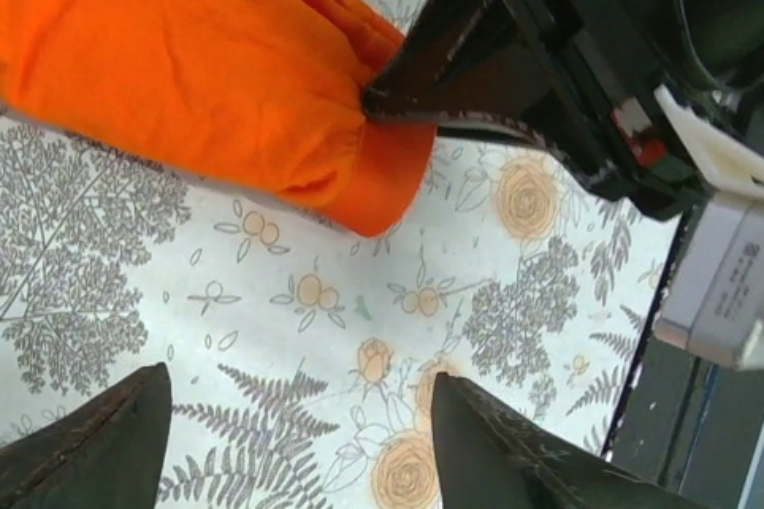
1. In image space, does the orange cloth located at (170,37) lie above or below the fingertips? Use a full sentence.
In the image, the orange cloth located at (170,37) is above the fingertips.
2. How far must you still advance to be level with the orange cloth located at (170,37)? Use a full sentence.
Along where the gripper points, the separation between its tips and the orange cloth located at (170,37) is 0.146 m.
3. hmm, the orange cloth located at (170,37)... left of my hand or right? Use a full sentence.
With the gripper as reference, the orange cloth located at (170,37) sits to the left.
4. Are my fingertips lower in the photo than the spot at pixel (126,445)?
No.
